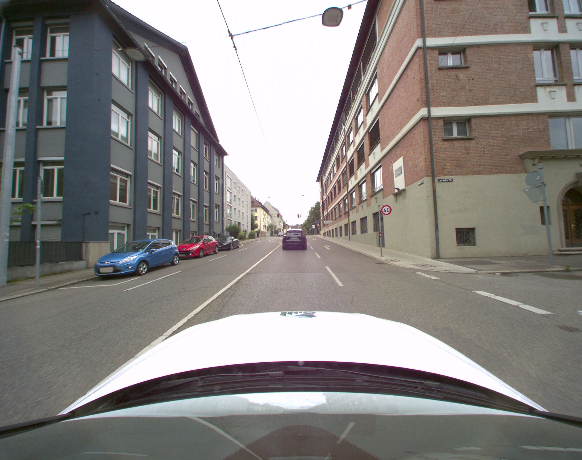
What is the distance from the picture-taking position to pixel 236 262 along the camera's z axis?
11.2m

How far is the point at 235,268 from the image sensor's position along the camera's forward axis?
30.1ft

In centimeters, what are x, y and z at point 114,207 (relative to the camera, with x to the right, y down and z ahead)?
(-1035, -119, 1246)

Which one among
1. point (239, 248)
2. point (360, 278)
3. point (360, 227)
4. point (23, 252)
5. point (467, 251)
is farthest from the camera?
point (360, 227)

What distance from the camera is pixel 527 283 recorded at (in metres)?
5.77

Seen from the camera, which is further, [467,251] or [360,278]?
[467,251]

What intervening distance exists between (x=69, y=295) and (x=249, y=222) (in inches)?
2038

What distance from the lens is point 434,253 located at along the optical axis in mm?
10626

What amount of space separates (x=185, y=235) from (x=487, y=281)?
68.0 ft

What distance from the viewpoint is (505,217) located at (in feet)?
35.0

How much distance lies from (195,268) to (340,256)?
791 cm

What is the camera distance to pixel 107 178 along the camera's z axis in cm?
1190

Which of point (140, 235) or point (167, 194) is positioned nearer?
point (140, 235)

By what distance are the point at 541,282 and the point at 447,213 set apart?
5439mm

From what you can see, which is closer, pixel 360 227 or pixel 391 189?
pixel 391 189

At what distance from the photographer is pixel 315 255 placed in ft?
43.7

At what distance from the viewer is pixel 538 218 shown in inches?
419

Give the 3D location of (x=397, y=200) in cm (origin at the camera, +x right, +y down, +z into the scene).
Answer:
(664, -182, 1416)

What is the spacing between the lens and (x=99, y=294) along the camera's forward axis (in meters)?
6.10

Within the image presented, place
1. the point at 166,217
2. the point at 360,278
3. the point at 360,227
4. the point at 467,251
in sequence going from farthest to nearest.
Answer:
the point at 360,227
the point at 166,217
the point at 467,251
the point at 360,278

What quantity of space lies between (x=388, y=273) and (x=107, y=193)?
47.6 feet

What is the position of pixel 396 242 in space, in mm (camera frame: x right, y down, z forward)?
(6730, 907, 14468)

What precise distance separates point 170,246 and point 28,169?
11550 millimetres
